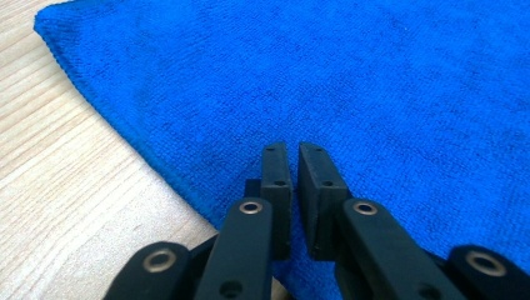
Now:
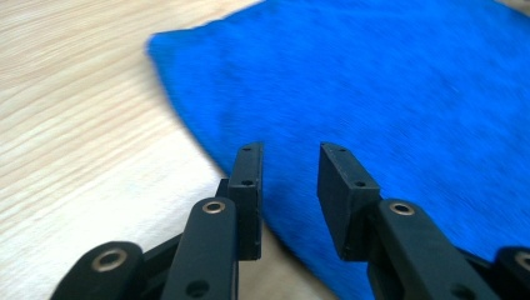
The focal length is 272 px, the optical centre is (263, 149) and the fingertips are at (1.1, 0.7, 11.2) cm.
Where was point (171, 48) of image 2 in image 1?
[70, 21]
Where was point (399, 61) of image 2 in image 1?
[343, 5]
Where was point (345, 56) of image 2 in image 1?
[281, 6]
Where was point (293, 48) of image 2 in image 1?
[217, 4]
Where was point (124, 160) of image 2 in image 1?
[29, 160]
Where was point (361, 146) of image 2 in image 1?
[302, 106]
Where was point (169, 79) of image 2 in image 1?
[73, 59]
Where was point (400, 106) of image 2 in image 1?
[345, 55]
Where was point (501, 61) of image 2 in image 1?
out of view
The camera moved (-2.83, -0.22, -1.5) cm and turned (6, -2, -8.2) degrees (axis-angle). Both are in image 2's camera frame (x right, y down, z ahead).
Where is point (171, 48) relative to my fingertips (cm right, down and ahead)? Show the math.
Match in image 1: (70, 21)
Lens distortion: small
With the camera's turn undone = (70, 21) rotated by (-6, 2, 8.2) degrees = (109, 33)
Shift in x = 109 - 171 = -62 px
Pixels from centre = 109 - 263 = -154 px
Depth = (focal length * move right - pixels from centre * move ahead) / shift = (272 * (-2.83) - (-154) * (-1.5)) / (-62) = (-769.76 - 231) / (-62) = -1000.76 / (-62) = 16.1 cm
Right of the camera = (x - centre x) * depth / focal length = (171 - 263) * 16.1 / 272 = -5.4 cm
Down from the camera = (y - centre y) * depth / focal length = (48 - 149) * 16.1 / 272 = -6.0 cm
Offset = (right, down, depth) - fingertips = (-5.4, -6.0, 16.1) - (1.1, 0.7, 11.2) = (-6.5, -6.7, 4.9) cm
Would closing now pinch that exact spot? no
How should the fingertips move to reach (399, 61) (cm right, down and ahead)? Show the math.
Match in image 1: (343, 5)
Lens distortion: small
With the camera's turn undone = (343, 5) rotated by (-6, 2, 8.2) degrees = (367, 51)
Shift in x = 367 - 399 = -32 px
Pixels from centre = 367 - 263 = 104 px
Depth = (focal length * move right - pixels from centre * move ahead) / shift = (272 * (-2.83) - 104 * (-1.5)) / (-32) = (-769.76 - (-156)) / (-32) = -613.76 / (-32) = 19.2 cm
Right of the camera = (x - centre x) * depth / focal length = (399 - 263) * 19.2 / 272 = 9.6 cm
Down from the camera = (y - centre y) * depth / focal length = (61 - 149) * 19.2 / 272 = -6.2 cm
Offset = (right, down, depth) - fingertips = (9.6, -6.2, 19.2) - (1.1, 0.7, 11.2) = (8.5, -6.9, 8.0) cm
Would closing now pinch that exact spot? no
